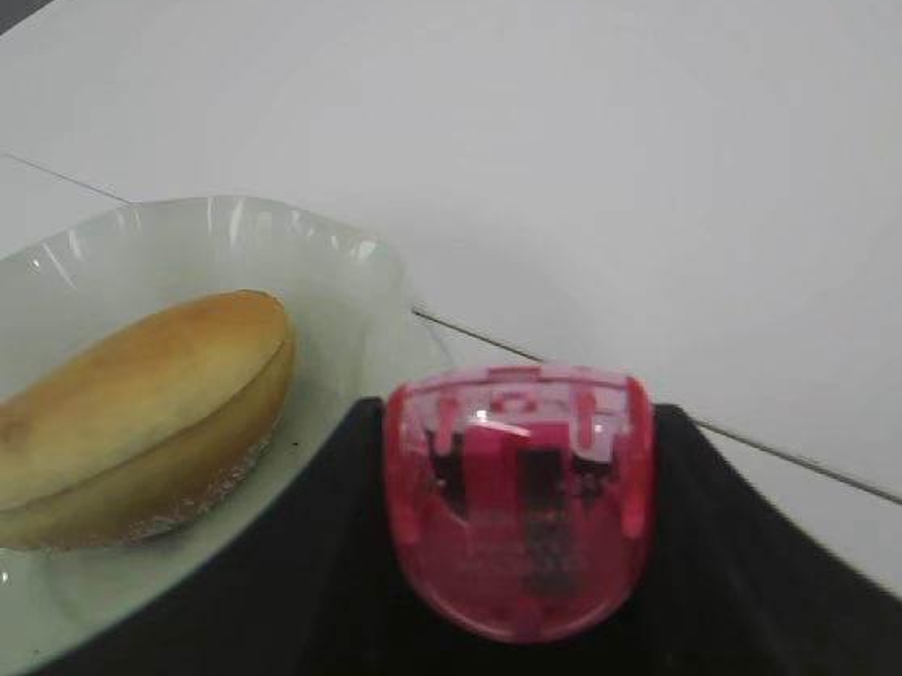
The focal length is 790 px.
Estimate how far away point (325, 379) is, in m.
0.320
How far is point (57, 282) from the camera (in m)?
0.323
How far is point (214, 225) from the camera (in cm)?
33.3
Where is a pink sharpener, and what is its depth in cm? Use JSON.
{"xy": [519, 466], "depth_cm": 10.2}
